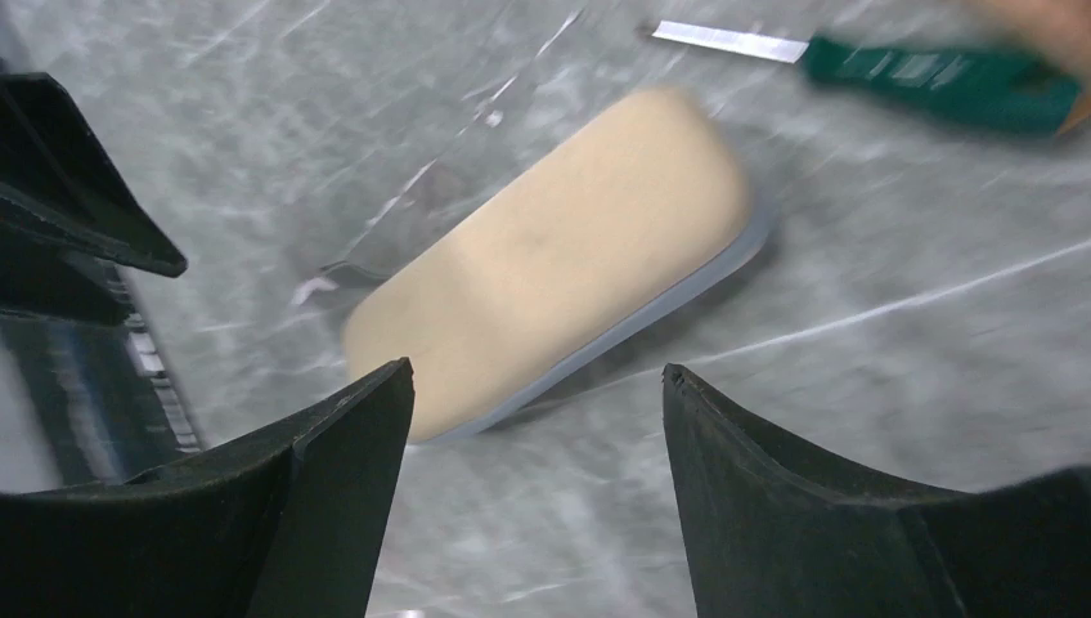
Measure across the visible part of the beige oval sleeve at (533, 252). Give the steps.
Actual span ≈ 6.5 cm
Opposite edges: (493, 200), (598, 337)
Span in the image = √((598 − 493)² + (337 − 200)²) = 173 px
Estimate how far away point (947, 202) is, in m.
0.200
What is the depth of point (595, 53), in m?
0.257
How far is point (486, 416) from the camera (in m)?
0.213
